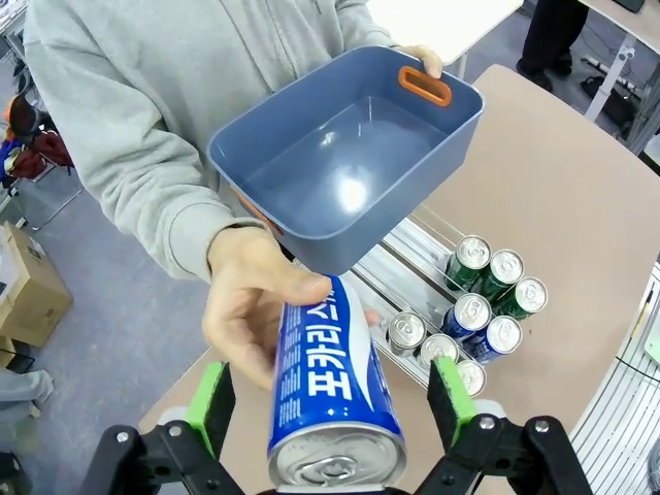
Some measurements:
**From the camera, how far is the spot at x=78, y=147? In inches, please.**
13.2 inches.

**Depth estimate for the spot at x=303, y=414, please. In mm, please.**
114 millimeters.

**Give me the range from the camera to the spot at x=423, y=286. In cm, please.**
63.2 centimeters.

